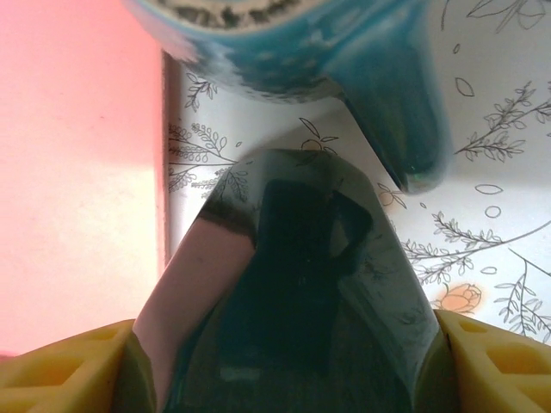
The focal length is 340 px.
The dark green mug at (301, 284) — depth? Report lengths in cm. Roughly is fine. 7
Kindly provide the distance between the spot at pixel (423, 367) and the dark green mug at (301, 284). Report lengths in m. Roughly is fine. 0.03
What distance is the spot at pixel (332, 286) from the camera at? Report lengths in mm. 70
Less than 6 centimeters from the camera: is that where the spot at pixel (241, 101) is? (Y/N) N
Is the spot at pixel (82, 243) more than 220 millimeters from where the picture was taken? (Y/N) N
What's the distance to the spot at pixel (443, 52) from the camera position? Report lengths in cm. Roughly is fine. 13
